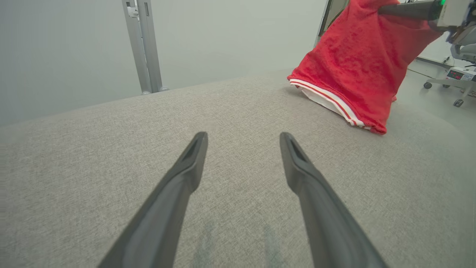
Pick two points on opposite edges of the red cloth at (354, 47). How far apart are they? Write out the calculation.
True size ≈ 15.3 cm
Edge pixels: (327, 31), (404, 77)
Apparent size = √((404 - 327)² + (77 - 31)²) = 90 px
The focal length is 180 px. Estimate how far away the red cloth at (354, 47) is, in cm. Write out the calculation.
Depth = focal length × true size / apparent size = 180 × 15.3 / 90 = 30.6 cm
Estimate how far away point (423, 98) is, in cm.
182.8
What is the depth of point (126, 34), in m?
0.520
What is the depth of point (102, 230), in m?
0.132
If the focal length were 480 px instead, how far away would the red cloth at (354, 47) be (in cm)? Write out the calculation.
Depth = focal length × true size / apparent size = 480 × 15.3 / 90 = 81.6 cm
